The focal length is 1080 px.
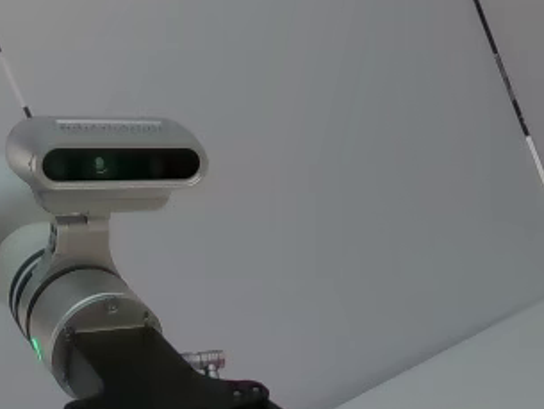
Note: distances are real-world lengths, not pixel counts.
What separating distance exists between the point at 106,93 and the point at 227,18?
4.76 inches

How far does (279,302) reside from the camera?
0.946 meters

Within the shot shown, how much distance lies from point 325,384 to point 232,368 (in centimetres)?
8.7

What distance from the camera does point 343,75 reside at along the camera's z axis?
37.33 inches

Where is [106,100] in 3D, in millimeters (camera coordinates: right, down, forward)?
(-137, -85, 898)

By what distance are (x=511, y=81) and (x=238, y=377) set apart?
0.361m

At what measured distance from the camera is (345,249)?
958 mm

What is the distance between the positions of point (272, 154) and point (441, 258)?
185 mm

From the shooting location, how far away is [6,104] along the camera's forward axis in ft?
2.875

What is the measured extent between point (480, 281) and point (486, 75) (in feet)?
0.613

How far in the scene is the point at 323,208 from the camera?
3.121ft

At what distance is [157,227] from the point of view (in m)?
0.916

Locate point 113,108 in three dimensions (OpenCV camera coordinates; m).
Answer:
(-0.132, -0.080, 0.900)

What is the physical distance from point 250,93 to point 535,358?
0.324 m

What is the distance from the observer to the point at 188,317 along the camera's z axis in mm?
927

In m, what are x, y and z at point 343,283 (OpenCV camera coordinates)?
(0.064, 0.070, 0.959)

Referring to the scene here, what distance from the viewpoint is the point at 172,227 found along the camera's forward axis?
919mm

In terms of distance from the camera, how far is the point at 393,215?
0.967 meters
